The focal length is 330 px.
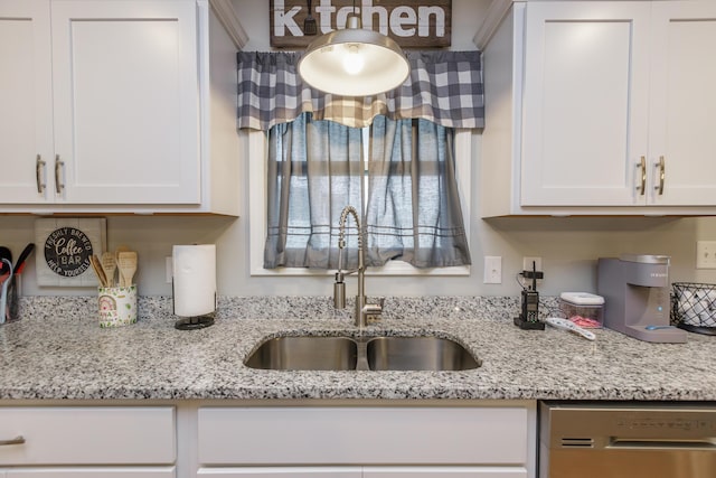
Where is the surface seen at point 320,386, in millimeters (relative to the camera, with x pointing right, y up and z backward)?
(-94, -370, -826)

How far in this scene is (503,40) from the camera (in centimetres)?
123

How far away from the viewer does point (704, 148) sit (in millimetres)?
1134

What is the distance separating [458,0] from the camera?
147cm

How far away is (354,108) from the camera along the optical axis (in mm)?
1389

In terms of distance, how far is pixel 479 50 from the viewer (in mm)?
1446

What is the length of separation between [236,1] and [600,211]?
1714 millimetres

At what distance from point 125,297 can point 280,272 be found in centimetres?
61

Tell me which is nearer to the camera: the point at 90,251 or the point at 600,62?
the point at 600,62

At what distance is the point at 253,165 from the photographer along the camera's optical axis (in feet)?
4.76

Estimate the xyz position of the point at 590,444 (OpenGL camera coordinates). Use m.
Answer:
(0.57, -0.51, -0.81)

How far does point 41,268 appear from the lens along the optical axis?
1.43 meters

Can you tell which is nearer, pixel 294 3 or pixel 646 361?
pixel 646 361

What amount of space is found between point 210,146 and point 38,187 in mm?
584

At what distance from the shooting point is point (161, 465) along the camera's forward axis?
86 cm

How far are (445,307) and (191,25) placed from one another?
56.2 inches

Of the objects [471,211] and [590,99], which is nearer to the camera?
[590,99]

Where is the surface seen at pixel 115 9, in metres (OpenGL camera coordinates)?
(-0.81, 0.76, -1.10)

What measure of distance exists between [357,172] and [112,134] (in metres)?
0.90

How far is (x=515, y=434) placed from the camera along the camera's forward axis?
0.85 meters

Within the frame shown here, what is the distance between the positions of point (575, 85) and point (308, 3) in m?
1.12
